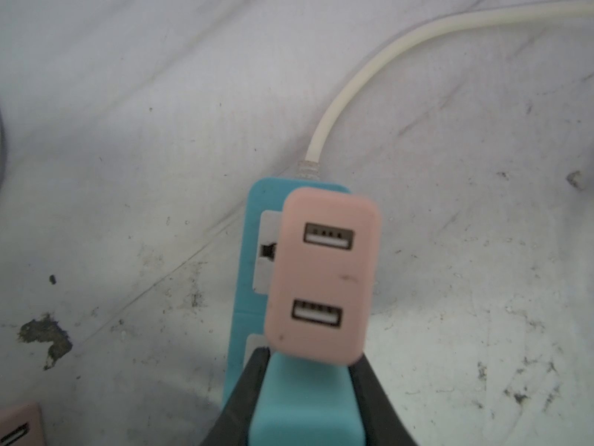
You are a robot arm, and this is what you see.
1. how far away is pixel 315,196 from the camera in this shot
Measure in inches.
2.5 inches from the camera.
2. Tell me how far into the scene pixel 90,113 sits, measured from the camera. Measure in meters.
0.154 meters.
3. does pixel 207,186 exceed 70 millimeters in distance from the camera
yes
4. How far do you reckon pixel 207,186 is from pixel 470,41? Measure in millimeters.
That's roughly 168 millimeters.
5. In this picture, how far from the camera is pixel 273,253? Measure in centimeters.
Approximately 11.0 centimeters.
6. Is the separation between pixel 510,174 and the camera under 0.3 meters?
yes
